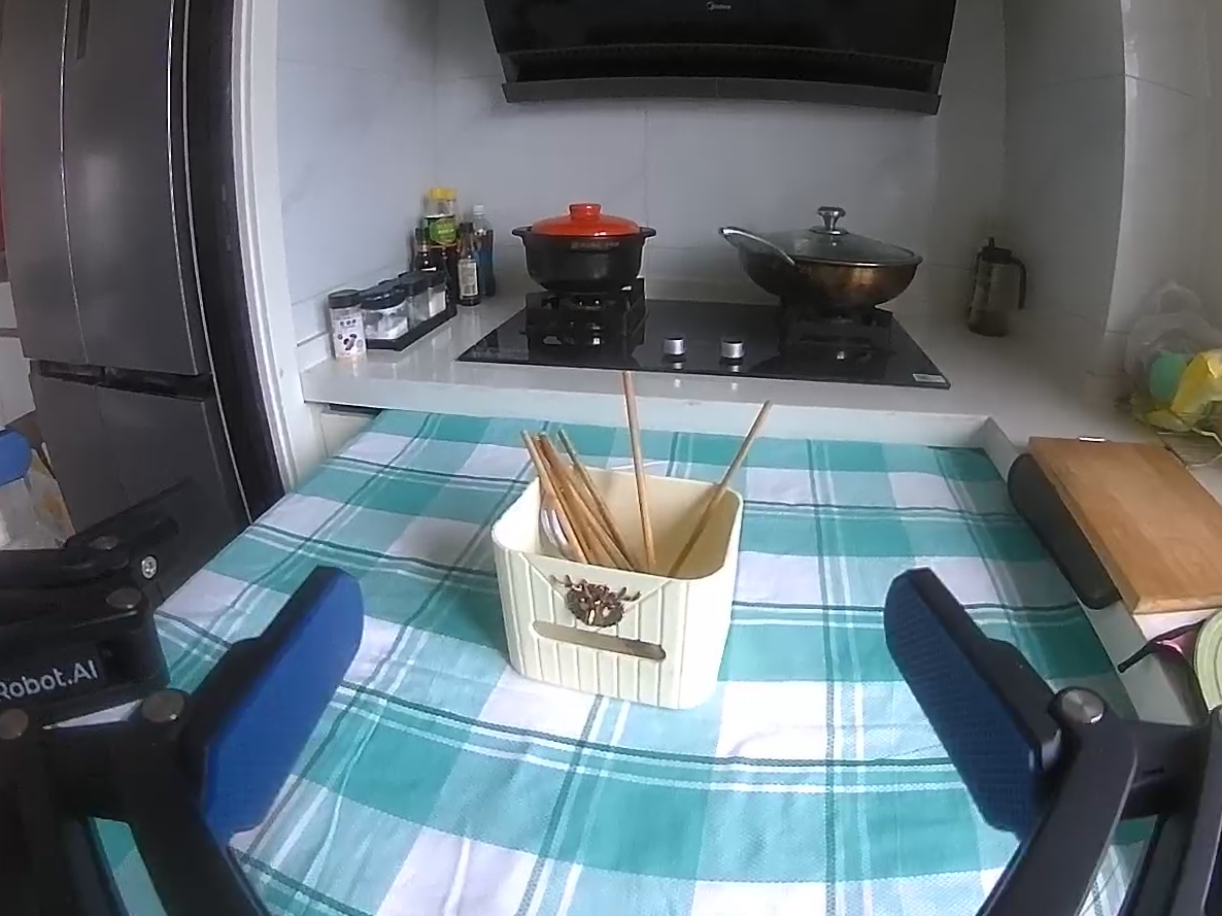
Question: Looking at the picture, what's the actual width of the red-lidded pot? Give it in millimeters. Tell me briefly.
Answer: Somewhere near 202 mm.

Question: Seen from the camera, which is farther off, the wooden cutting board or the red-lidded pot? Tell me briefly.
Answer: Farther: the red-lidded pot

Question: How far is the cream ribbed utensil box near (593, 630) from me, looking through this camera? Give it in millimeters. Answer in a sentence.
Answer: I'd estimate 407 mm.

Question: What's the distance to the black hob from the camera position? Give it in millimeters. Tell me briefly.
Answer: Roughly 1065 mm.

